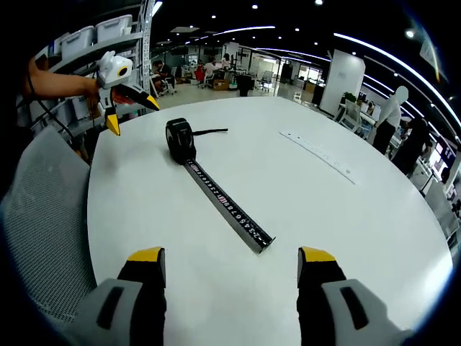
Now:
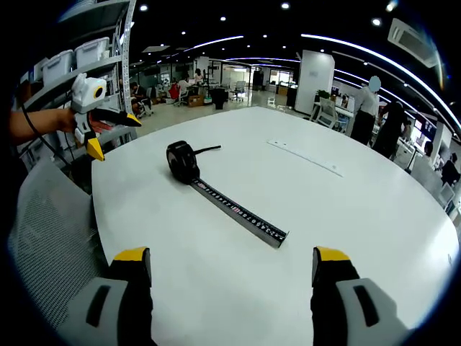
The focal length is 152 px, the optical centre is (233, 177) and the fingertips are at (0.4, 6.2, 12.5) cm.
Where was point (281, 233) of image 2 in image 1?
[266, 237]
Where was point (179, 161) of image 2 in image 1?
[175, 138]
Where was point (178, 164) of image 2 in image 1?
[173, 142]
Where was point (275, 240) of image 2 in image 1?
[257, 244]
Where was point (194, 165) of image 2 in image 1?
[191, 145]
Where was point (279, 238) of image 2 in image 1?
[262, 243]
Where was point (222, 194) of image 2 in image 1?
[212, 180]
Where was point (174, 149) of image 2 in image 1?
[171, 126]
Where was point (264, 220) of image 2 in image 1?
[250, 218]
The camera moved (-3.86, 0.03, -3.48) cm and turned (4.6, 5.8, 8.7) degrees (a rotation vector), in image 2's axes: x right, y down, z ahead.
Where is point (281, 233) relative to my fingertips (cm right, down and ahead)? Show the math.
Same point in image 1: (266, 237)
Lens distortion: too large to triangulate
Depth ≈ 22.5 cm
Right of the camera ≈ 7.7 cm
Down from the camera ≈ 8.9 cm
Offset = (right, down, depth) - fingertips = (7.7, 8.9, 22.5) - (0.4, 6.2, 12.5) = (7.3, 2.7, 10.0) cm
Is that point where the fingertips would close? no
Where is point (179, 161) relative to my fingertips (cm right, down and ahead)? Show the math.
Same point in image 1: (175, 138)
Lens distortion: too large to triangulate
Depth ≈ 30.7 cm
Right of the camera ≈ -11.4 cm
Down from the camera ≈ -3.5 cm
Offset = (right, down, depth) - fingertips = (-11.4, -3.5, 30.7) - (0.4, 6.2, 12.5) = (-11.8, -9.7, 18.2) cm
Is that point where the fingertips would close? no
